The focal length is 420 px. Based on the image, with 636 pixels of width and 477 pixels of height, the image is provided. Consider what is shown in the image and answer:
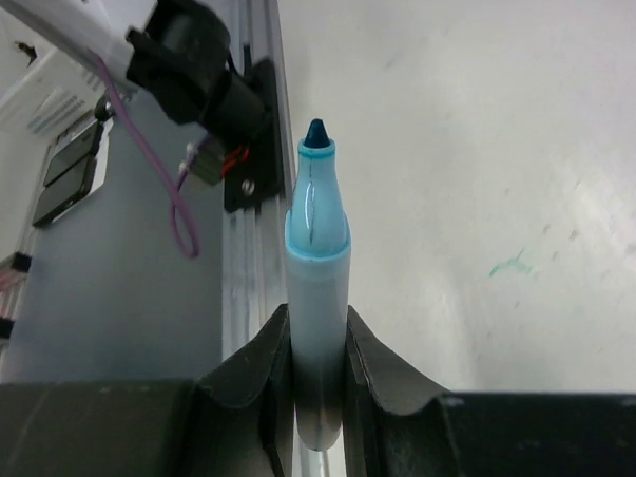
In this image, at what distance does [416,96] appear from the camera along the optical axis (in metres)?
0.35

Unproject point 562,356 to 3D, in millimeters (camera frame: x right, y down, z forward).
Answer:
(132, 63, 219)

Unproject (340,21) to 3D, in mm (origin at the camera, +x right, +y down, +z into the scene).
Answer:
(25, -238, 457)

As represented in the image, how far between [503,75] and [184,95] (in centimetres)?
25.7

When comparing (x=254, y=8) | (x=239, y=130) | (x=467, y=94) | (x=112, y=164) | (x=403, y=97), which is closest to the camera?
(x=467, y=94)

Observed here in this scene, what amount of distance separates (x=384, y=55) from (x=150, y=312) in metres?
0.35

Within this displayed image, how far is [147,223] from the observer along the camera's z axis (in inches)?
20.04

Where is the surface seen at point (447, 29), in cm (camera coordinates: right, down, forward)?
(11.3, -18.2, 36.0)

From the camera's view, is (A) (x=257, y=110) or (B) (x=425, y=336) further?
(A) (x=257, y=110)

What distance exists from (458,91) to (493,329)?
190mm

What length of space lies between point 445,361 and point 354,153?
193mm

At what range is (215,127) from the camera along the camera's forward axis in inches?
15.99

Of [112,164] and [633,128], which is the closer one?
[633,128]

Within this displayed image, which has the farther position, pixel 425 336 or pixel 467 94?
pixel 467 94

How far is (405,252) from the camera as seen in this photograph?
0.30 metres

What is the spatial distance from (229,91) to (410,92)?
0.17 meters

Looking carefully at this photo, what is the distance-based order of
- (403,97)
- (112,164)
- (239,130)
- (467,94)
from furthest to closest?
1. (112,164)
2. (239,130)
3. (403,97)
4. (467,94)

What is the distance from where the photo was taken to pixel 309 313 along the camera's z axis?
94 mm

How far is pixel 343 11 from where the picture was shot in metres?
0.46

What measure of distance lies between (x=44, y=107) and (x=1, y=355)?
441 millimetres

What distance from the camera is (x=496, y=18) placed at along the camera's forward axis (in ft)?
1.09

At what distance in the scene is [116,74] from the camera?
13.68 inches

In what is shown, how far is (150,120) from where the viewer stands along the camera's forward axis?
629 millimetres
